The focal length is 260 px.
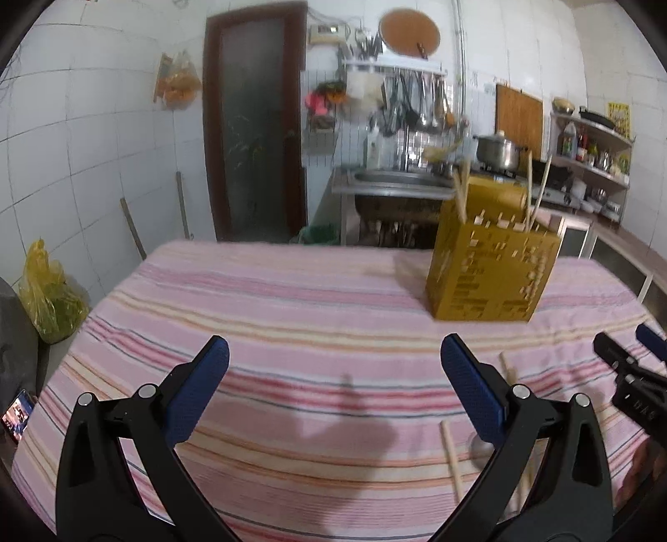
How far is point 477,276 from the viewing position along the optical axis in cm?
25.8

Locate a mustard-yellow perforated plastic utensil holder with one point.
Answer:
[492,275]

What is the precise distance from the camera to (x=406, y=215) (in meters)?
1.060

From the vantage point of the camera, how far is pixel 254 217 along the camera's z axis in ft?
5.396

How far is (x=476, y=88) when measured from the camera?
1.131m

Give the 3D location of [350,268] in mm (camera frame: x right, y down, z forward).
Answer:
(26, 5, 391)

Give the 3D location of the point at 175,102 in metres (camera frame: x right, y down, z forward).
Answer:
(-0.981, -1.013, 1.133)

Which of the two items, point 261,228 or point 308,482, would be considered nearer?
point 308,482

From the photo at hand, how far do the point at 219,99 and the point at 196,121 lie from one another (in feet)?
0.694

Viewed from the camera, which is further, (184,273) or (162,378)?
(184,273)

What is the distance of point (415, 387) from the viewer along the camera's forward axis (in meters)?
0.210

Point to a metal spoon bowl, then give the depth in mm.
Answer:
(480, 448), 143 mm

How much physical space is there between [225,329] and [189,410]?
219 mm

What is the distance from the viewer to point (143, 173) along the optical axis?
109.9cm

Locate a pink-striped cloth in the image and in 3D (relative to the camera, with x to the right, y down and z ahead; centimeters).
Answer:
[267,317], at (-7.7, 6.1, 29.2)

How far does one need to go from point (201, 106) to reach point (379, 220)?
4.352 feet

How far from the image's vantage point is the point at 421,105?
3.825 ft

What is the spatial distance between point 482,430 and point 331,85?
4.775 ft

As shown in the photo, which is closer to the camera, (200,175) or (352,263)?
(352,263)

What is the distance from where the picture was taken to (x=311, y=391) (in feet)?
0.682
